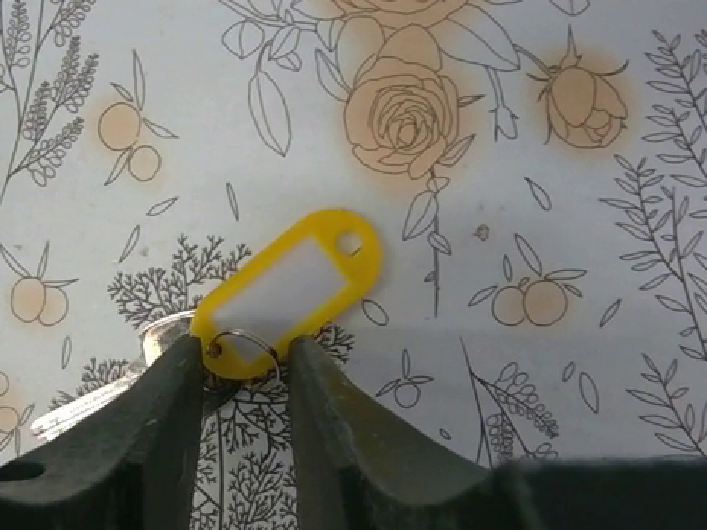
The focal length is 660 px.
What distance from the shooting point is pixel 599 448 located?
15.6 cm

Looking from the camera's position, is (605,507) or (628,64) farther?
(628,64)

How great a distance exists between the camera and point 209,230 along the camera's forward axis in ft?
0.502

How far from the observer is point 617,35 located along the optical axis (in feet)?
0.515

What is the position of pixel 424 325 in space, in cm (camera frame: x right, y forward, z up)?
(1.5, 15.5, -1.4)

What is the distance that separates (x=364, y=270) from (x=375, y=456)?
0.075 metres

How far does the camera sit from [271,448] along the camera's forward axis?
153mm

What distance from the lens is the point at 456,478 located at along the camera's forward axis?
72mm

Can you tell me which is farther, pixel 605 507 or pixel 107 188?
pixel 107 188

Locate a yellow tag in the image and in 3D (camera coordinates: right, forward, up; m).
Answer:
(293, 291), at (-0.015, 0.153, -0.006)

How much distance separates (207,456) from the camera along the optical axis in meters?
0.152

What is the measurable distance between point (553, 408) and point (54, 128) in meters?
0.134

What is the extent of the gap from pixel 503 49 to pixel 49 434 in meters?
0.140

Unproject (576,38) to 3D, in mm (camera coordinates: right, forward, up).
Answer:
(49, 157, 51)

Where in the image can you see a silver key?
(96,405)

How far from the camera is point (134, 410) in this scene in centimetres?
9.4

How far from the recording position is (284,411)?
0.503 feet

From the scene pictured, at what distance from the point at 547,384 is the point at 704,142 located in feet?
0.207

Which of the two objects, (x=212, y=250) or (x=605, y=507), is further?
(x=212, y=250)
